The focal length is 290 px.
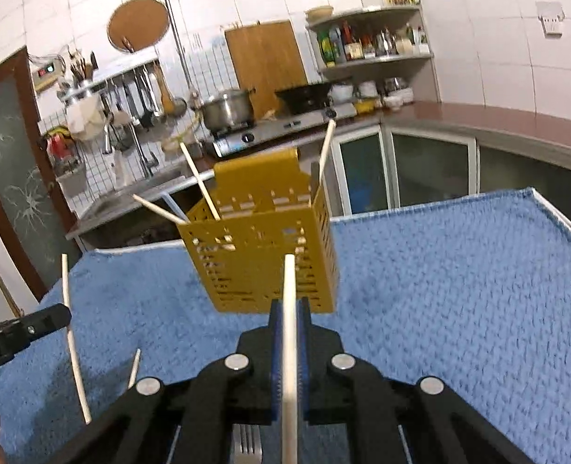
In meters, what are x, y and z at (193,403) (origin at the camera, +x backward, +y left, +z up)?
(-0.060, 0.023, -0.043)

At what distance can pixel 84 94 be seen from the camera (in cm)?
112.9

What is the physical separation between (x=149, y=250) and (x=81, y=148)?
4.094ft

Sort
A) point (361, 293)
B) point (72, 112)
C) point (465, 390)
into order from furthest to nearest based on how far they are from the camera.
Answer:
point (72, 112)
point (361, 293)
point (465, 390)

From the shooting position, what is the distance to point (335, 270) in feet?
1.128

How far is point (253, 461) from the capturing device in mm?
174

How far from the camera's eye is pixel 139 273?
492mm

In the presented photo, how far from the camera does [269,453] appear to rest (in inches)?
7.09

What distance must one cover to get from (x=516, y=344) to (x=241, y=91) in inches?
52.05

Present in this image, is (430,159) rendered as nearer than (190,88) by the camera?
Yes

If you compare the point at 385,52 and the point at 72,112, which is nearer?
the point at 72,112

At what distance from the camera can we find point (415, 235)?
0.392m

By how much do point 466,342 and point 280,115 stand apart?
1488 mm

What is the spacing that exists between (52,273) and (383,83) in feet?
8.513

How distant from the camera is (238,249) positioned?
0.293 meters

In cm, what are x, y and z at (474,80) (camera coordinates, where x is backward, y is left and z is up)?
(-117.5, -104.2, 83.6)

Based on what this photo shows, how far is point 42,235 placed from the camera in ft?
4.438

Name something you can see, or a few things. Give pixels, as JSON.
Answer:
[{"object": "chopstick", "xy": [71, 335]}]
